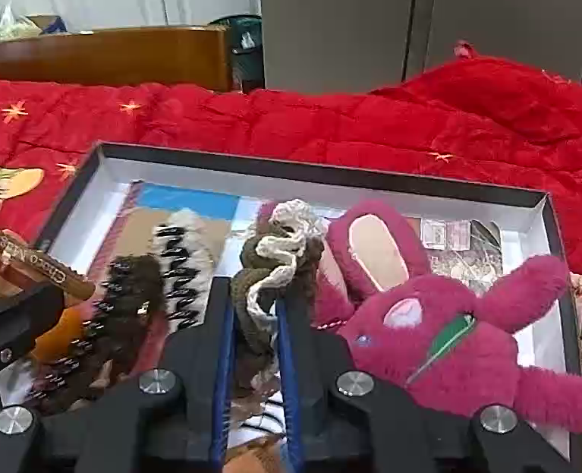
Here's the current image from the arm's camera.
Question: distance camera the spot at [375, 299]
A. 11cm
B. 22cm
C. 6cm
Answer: B

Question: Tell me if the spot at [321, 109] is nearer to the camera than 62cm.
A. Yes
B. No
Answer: A

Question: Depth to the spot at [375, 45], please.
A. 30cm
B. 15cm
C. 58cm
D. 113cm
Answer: D

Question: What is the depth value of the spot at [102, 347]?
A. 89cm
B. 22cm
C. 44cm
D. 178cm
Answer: B

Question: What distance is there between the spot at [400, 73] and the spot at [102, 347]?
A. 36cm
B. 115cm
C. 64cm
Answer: B

